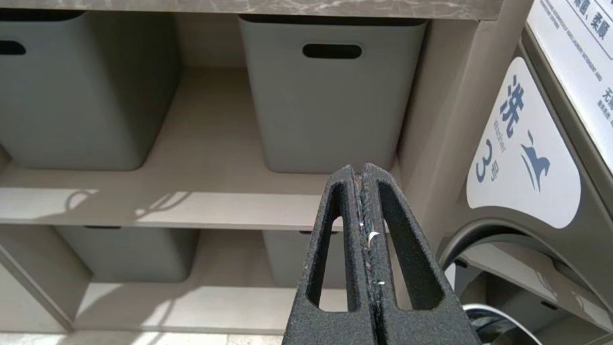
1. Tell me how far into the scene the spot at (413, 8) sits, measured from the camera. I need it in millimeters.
The depth is 390mm.
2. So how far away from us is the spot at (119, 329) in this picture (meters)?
1.025m or so.
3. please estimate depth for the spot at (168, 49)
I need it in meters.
Maybe 0.903m.
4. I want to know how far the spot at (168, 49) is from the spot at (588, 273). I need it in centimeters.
About 86.1cm apart.
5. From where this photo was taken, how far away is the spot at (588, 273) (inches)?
I'd estimate 8.5in.
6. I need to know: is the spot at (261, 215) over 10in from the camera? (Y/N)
Y
